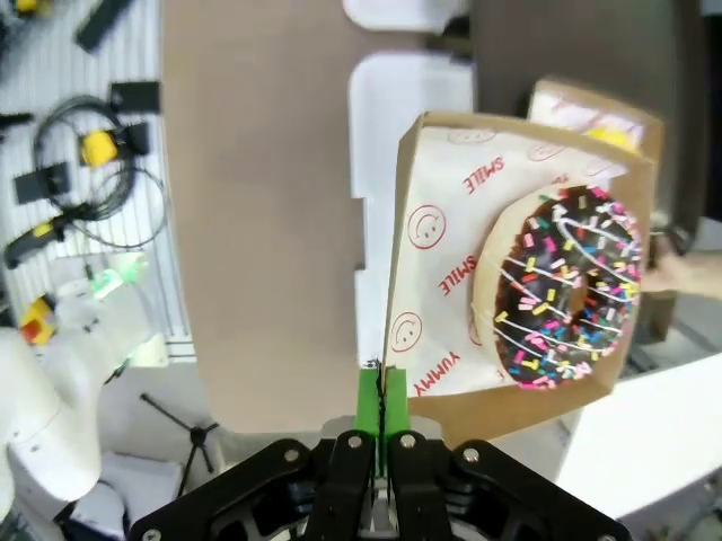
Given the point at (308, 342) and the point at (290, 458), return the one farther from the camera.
point at (308, 342)
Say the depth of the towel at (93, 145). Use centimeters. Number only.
towel not found
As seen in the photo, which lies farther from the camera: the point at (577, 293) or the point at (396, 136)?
point at (396, 136)
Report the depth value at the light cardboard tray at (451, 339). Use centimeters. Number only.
17.8
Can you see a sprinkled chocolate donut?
yep
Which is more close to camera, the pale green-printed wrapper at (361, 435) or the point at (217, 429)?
pale green-printed wrapper not visible
